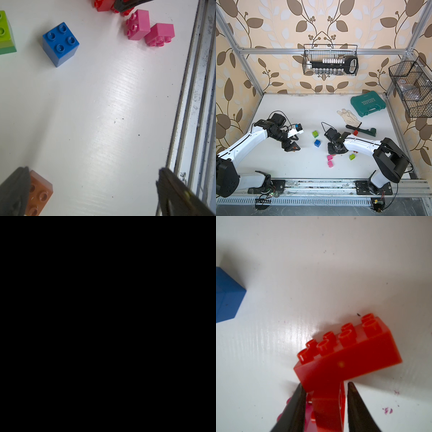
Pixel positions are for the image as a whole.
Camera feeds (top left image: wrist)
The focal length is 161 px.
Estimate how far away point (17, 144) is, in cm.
19.3
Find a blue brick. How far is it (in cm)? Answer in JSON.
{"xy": [61, 43], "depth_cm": 18.9}
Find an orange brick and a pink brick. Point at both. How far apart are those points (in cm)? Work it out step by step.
Orange brick: pixel (40, 193), depth ≈ 16.9 cm
Pink brick: pixel (138, 25), depth ≈ 23.5 cm
Difference in the image plane ≈ 22.4 cm
Depth difference = 23.5 - 16.9 = 6.6 cm
Total distance = √(difference in the image plane² + depth difference²) = √(22.4² + 6.6²) = 23.4 cm
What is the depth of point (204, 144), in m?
0.271
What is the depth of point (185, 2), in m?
0.311
